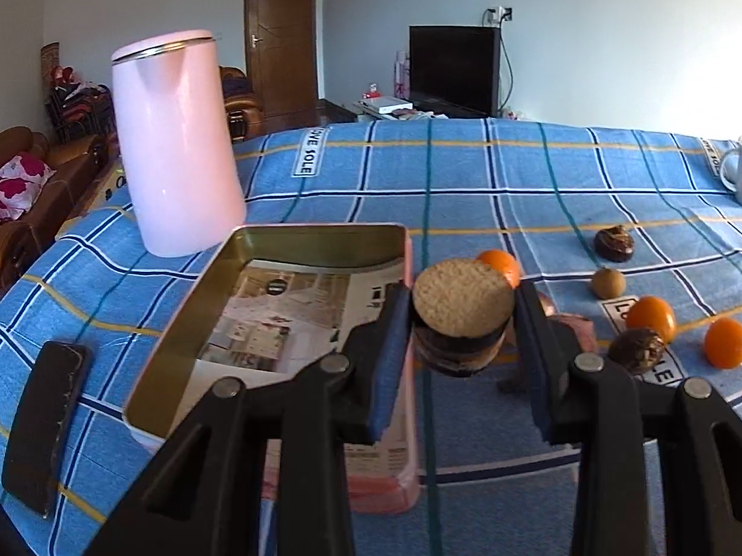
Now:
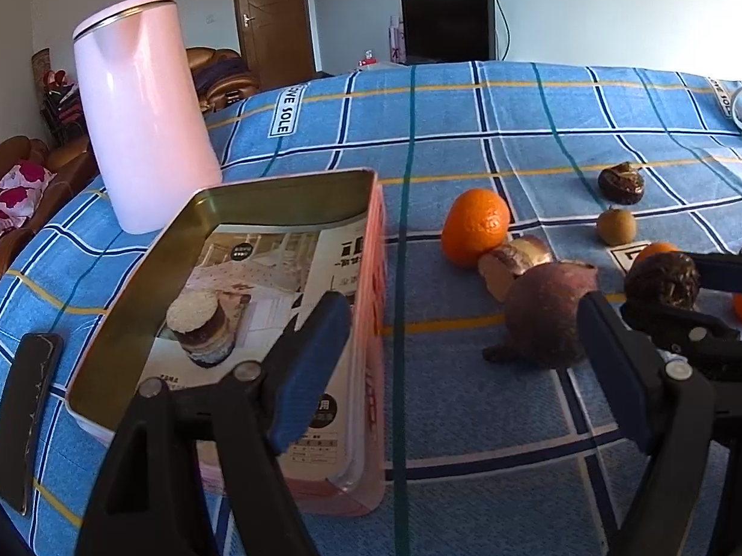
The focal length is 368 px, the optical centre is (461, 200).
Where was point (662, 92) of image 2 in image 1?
[656, 153]
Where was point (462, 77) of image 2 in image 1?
[474, 134]
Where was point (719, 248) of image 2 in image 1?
[696, 302]
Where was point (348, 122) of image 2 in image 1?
[369, 170]
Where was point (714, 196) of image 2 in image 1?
[696, 255]
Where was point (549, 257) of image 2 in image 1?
[552, 309]
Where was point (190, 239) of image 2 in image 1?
[228, 270]
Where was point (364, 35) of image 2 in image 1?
[370, 68]
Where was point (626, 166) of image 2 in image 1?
[619, 228]
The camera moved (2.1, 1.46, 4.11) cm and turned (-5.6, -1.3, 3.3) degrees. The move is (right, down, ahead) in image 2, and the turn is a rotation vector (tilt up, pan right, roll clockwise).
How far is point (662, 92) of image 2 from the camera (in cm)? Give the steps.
Match in image 1: (656, 153)
Lens distortion: too large to triangulate
Depth by eye ≈ 44.0 cm
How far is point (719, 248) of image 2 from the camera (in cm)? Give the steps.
Match in image 1: (696, 302)
Lens distortion: too large to triangulate
Depth by eye ≈ 22.5 cm
